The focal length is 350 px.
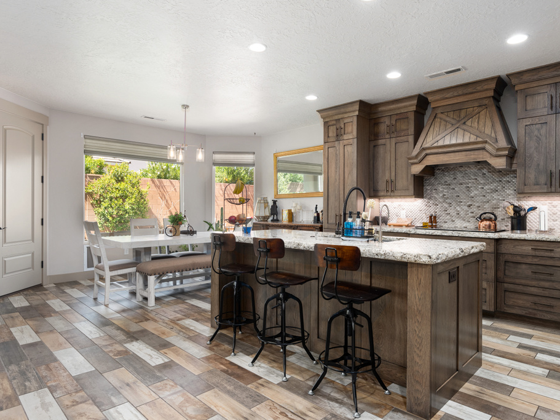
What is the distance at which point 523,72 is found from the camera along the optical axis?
3723mm

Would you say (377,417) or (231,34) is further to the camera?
(231,34)

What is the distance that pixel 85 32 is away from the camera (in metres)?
3.10

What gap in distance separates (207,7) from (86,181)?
461cm

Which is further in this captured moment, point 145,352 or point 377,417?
point 145,352

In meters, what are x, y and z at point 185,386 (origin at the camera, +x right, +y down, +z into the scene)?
(-0.64, 1.20, 2.38)

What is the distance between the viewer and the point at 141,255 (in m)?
4.84

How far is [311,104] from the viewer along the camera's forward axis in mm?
5139

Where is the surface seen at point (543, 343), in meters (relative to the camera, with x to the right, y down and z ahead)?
(2.42, 1.23, 3.09)

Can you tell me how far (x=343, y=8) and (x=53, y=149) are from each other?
5.18 meters

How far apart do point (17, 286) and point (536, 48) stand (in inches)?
276

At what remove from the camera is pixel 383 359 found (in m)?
2.42

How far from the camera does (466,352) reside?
243 cm

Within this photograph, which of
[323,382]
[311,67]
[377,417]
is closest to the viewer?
[377,417]

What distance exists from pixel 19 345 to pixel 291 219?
4490mm

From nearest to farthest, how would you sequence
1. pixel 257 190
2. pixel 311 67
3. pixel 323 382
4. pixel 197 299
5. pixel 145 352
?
pixel 323 382, pixel 145 352, pixel 311 67, pixel 197 299, pixel 257 190

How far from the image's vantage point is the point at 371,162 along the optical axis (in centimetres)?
522

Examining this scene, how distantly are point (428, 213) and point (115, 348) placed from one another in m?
4.22

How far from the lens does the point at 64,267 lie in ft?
19.1

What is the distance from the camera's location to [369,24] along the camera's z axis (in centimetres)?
287

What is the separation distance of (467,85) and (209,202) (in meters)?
5.31

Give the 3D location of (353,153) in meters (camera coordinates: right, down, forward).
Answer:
(1.09, -0.83, 5.03)
